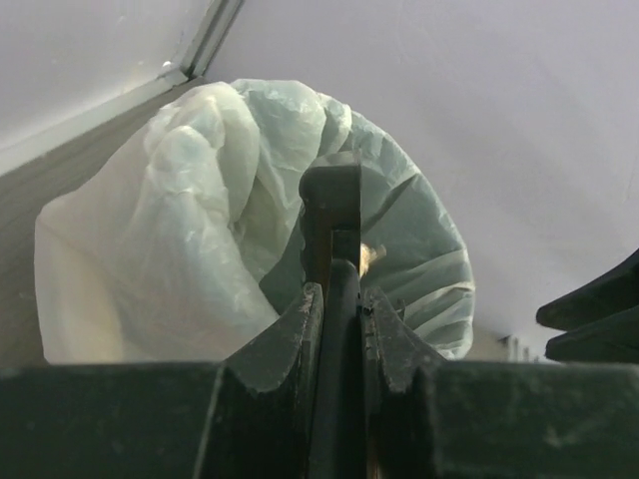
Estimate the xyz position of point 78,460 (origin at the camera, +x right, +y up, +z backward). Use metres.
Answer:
(-0.017, -0.016, -0.031)

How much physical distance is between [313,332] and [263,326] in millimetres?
95

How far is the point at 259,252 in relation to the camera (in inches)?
15.93

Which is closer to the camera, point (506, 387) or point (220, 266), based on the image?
point (506, 387)

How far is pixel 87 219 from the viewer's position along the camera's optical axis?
0.253 m

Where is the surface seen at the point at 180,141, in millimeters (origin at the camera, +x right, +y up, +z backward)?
(-67, 48, -214)

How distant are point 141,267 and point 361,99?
0.498 meters

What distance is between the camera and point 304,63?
63.0 cm

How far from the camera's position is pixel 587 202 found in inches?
23.63

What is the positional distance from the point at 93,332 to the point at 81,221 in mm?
66

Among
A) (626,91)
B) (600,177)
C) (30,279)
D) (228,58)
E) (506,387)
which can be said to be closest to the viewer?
(506,387)

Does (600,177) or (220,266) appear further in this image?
(600,177)

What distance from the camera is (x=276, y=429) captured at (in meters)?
0.053

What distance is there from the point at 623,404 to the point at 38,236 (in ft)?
1.166

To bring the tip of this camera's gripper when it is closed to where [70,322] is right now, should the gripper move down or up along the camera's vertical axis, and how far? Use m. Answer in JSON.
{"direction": "down", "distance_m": 0.032}

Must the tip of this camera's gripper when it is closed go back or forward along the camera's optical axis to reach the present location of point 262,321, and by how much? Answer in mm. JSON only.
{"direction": "forward", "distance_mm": 41}

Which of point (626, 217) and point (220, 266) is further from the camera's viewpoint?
point (626, 217)

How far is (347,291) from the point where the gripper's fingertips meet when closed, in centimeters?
1.3

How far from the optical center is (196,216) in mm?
198

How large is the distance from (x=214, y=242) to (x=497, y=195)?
553 mm

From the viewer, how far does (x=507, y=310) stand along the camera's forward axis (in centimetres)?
76.3

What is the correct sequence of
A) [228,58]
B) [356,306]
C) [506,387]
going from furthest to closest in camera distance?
[228,58] > [356,306] > [506,387]

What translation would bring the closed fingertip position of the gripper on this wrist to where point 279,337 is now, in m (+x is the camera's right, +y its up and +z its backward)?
(-0.016, -0.003, 0.053)

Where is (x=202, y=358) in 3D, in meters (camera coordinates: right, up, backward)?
(-0.057, -0.058, -0.212)

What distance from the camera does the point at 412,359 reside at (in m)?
0.082

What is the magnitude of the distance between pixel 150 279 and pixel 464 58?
506 mm

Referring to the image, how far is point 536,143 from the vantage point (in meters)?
0.578
